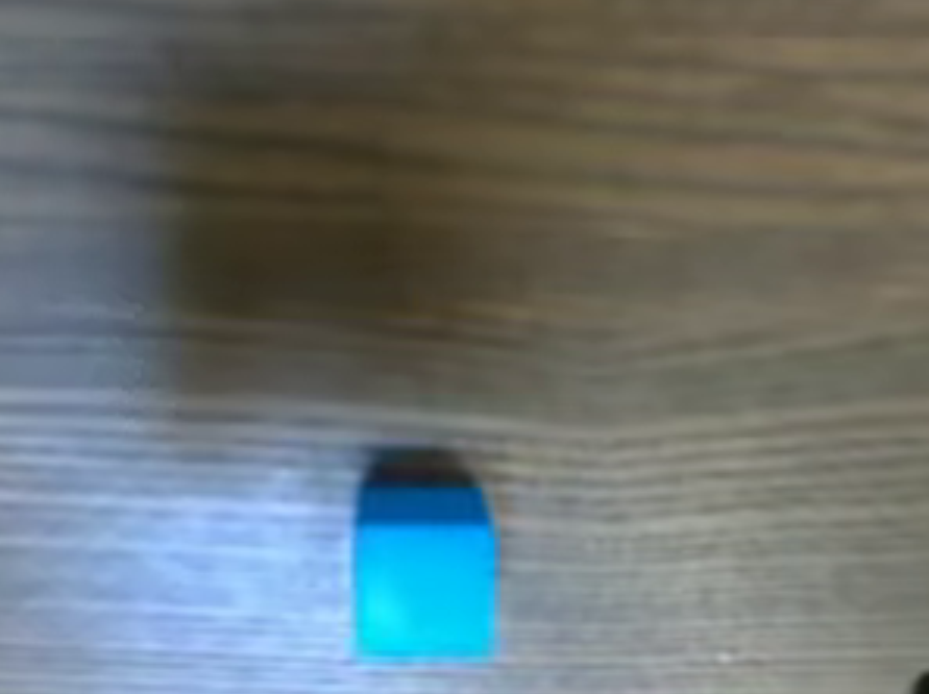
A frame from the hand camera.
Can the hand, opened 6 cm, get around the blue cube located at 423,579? yes
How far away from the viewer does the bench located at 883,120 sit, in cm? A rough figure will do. ~20 cm
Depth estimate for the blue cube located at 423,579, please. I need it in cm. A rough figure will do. ~19 cm
